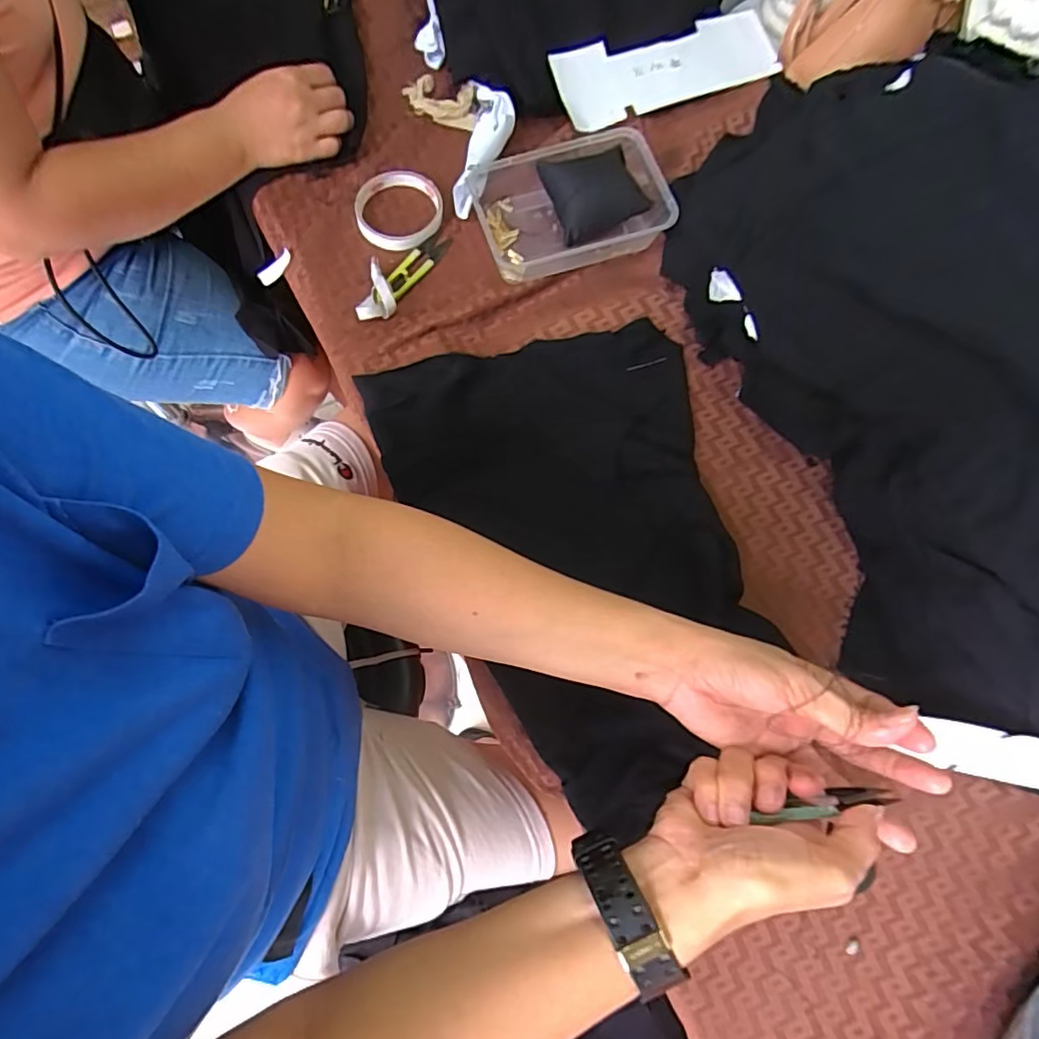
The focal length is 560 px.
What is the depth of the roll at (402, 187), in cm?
54.6
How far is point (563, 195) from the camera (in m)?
0.505
